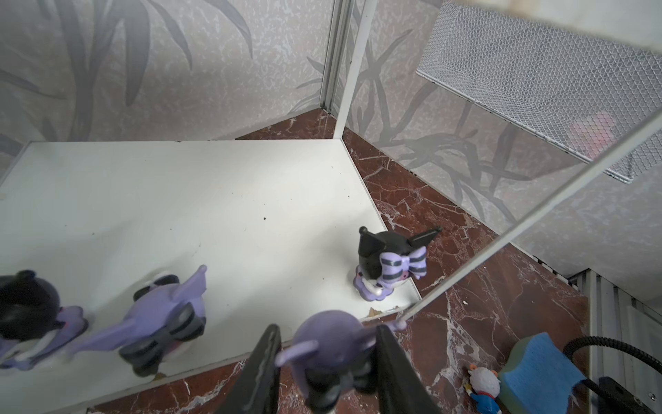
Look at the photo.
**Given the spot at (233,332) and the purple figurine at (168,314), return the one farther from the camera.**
spot at (233,332)

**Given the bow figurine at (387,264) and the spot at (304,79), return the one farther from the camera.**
spot at (304,79)

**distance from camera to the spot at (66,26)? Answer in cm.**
28.5

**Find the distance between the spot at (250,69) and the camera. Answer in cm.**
49.4

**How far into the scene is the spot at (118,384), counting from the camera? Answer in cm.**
11.9

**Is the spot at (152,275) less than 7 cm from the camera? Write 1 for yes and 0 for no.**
0

